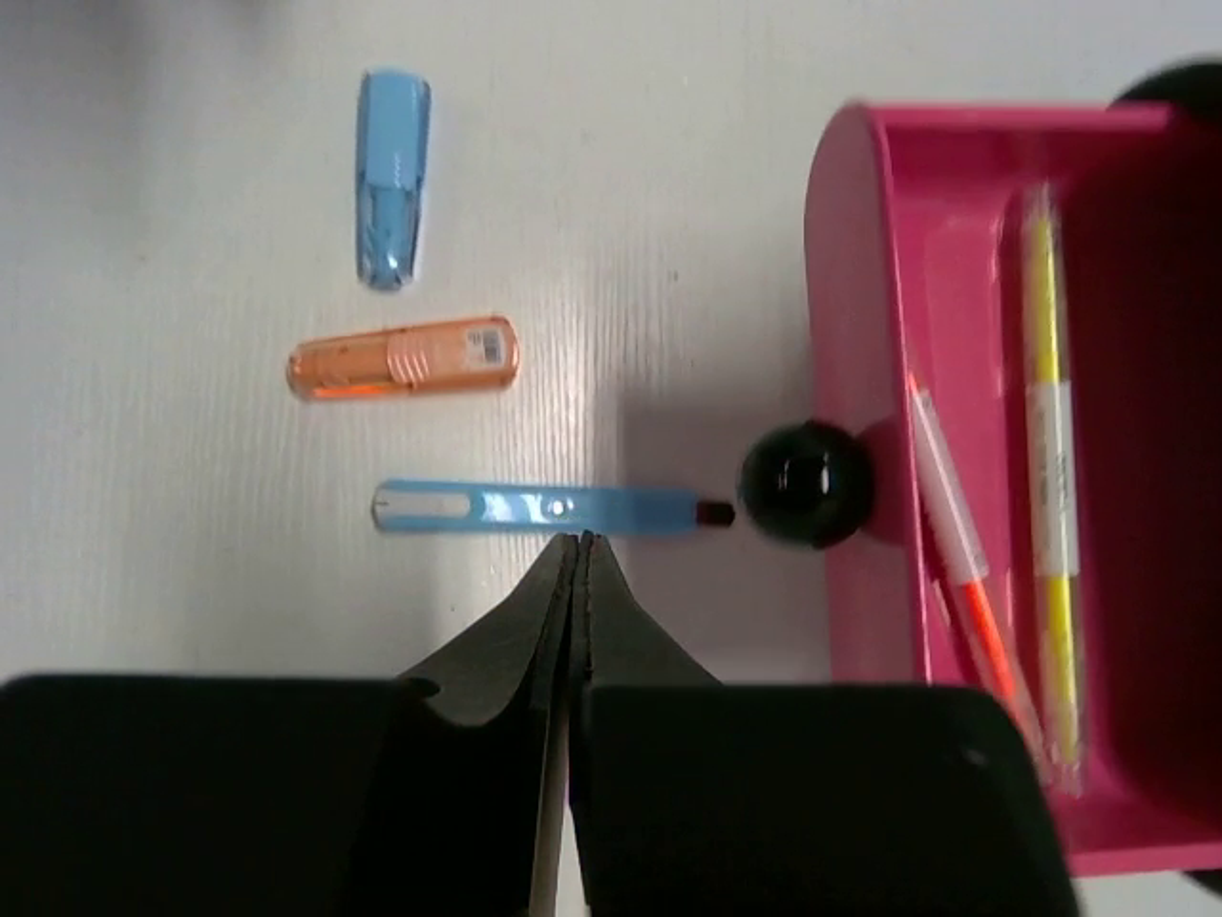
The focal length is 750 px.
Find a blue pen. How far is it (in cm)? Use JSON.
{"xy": [545, 509], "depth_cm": 29.2}
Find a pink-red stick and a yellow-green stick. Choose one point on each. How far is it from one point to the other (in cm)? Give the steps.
Pink-red stick: at (949, 516), depth ≈ 18.5 cm
Yellow-green stick: at (1047, 478), depth ≈ 19.2 cm
Difference across the image ≈ 3.0 cm
Depth difference = 19.2 − 18.5 = 0.7 cm
Straight-line distance = √(difference across the image² + depth difference²) = √(3.0² + 0.7²) = 3.1 cm
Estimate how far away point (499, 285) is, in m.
0.305
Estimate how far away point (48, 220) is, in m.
0.273
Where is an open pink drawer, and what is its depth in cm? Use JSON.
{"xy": [850, 268], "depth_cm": 17.9}
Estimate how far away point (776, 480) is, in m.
0.168
